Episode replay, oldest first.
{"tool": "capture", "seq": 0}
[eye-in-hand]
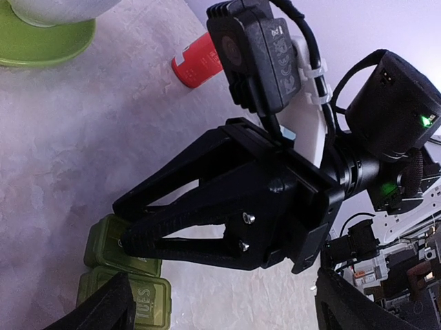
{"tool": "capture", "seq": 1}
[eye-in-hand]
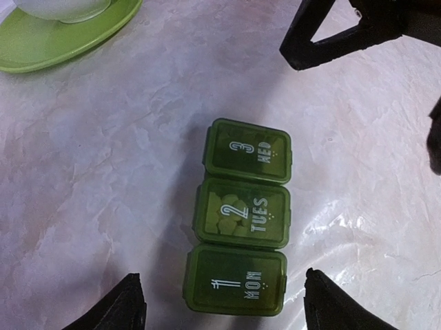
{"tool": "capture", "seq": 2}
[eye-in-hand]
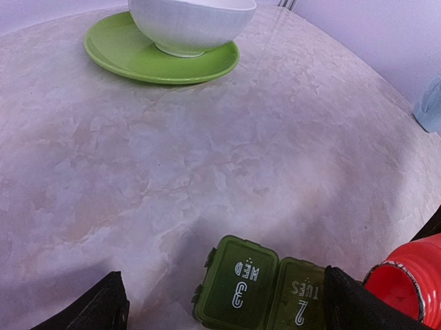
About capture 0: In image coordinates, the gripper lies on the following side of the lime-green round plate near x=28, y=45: right.
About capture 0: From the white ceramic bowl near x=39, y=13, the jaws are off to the right as seen in the photo.
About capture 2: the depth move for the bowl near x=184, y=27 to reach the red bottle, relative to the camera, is closer
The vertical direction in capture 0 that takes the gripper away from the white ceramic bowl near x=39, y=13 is down.
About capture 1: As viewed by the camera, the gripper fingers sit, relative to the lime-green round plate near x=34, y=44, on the right.
